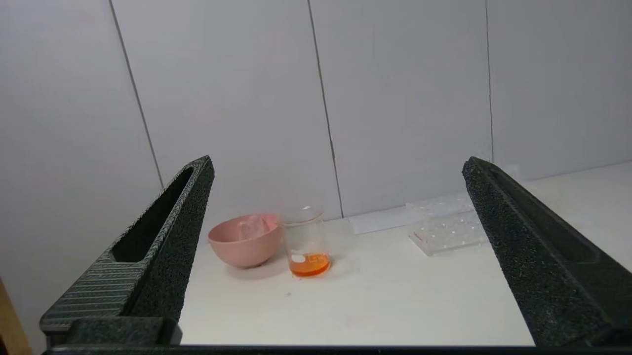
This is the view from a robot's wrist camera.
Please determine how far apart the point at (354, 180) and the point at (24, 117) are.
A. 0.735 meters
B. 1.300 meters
A
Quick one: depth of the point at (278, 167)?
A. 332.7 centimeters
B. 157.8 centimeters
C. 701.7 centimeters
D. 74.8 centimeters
D
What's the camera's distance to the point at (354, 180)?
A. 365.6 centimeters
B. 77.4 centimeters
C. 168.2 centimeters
B
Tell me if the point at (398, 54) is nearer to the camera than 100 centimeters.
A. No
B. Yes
B
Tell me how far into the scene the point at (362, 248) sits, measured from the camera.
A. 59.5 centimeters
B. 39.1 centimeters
A
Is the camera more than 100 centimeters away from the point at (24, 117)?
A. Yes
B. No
B
